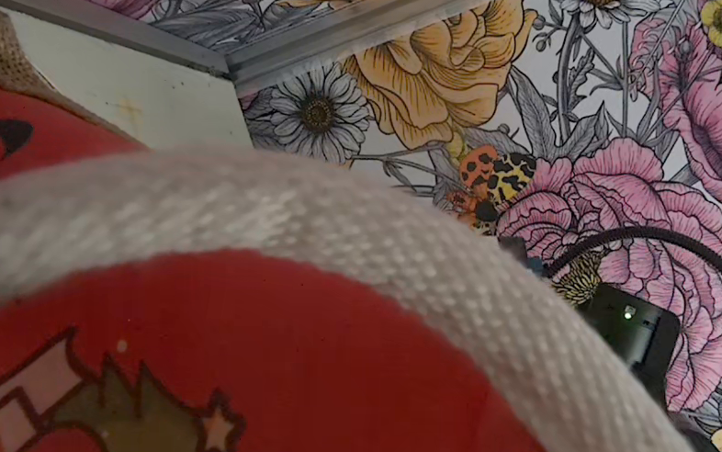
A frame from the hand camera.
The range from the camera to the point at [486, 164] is 73.7 cm.
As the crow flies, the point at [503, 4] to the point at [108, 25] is 41.0 cm.
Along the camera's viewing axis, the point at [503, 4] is 71.5 cm out.
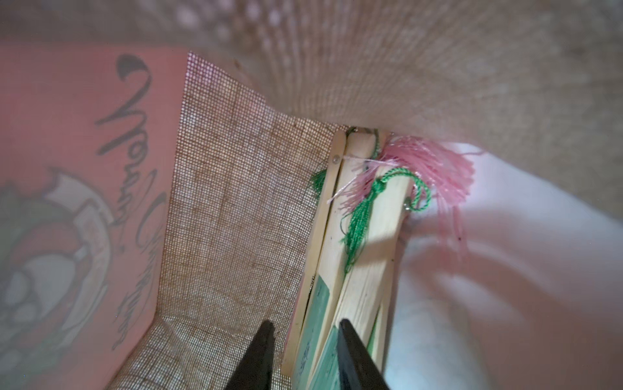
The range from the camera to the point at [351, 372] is 6.9 cm.
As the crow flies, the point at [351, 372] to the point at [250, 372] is 3.1 cm.
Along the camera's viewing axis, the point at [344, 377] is 8.0 cm out.
